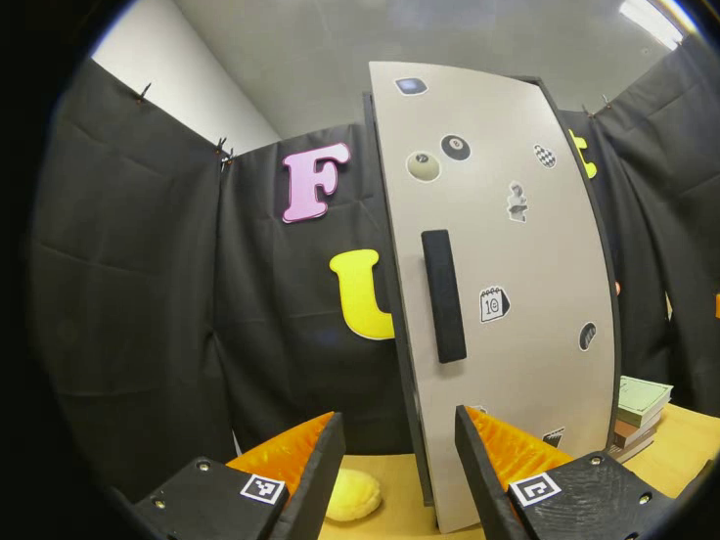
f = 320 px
From where the picture was taken, the spot at pixel (374, 283) is about one hundred centimetres away.
The image puts the spot at pixel (291, 278) at a depth of one hundred ten centimetres.
The depth at the spot at pixel (202, 327) is one hundred ten centimetres.
The spot at pixel (255, 373) appears at a camera distance of one hundred five centimetres.
The depth of the spot at pixel (228, 294) is one hundred sixteen centimetres.
Measured from the camera, the spot at pixel (255, 391) is one hundred three centimetres away.
